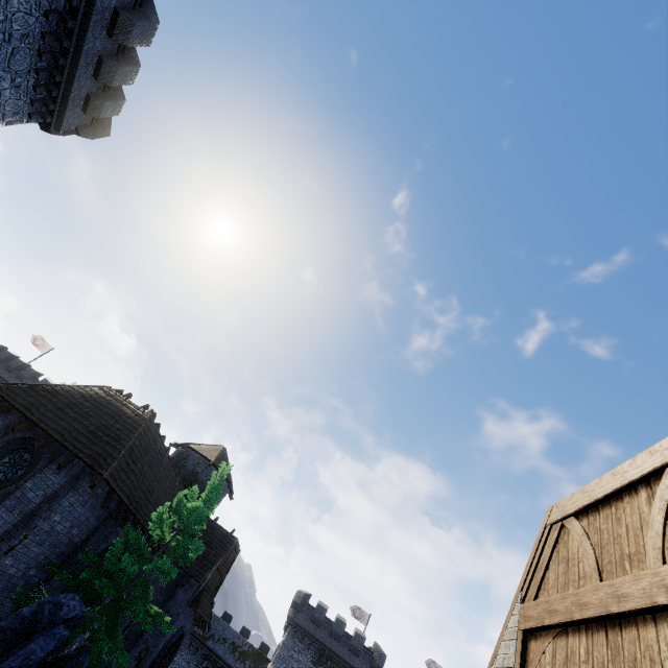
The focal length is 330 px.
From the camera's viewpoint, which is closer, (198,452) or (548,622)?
(548,622)

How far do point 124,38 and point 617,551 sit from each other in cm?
2261

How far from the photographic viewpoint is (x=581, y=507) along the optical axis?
5.53m

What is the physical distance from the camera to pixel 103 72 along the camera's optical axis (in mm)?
15680

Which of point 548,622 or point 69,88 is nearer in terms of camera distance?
point 548,622

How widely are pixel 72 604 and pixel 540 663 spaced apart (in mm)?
12838

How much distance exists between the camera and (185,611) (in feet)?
63.9

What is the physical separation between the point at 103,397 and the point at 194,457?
449 inches

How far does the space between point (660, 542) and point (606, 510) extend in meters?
1.14

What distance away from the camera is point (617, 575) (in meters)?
4.38

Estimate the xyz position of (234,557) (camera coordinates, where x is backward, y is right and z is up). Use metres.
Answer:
(-24.83, -7.41, -16.64)

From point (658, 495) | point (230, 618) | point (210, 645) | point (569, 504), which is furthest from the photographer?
point (230, 618)

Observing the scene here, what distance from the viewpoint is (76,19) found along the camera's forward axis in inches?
513

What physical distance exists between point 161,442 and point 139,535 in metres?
5.43

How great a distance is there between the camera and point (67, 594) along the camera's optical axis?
34.2ft

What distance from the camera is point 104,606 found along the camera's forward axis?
11.8 m

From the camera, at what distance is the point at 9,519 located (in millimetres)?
10992

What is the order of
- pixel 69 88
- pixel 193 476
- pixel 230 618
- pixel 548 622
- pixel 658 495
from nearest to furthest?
pixel 658 495
pixel 548 622
pixel 69 88
pixel 193 476
pixel 230 618

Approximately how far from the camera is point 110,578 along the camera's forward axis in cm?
1186

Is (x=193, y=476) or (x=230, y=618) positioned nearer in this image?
(x=193, y=476)

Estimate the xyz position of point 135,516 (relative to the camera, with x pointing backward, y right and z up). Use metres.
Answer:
(-14.98, -8.92, -8.17)

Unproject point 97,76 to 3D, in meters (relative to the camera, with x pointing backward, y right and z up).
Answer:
(-15.82, -11.20, 12.19)

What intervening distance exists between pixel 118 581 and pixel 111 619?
1.26m
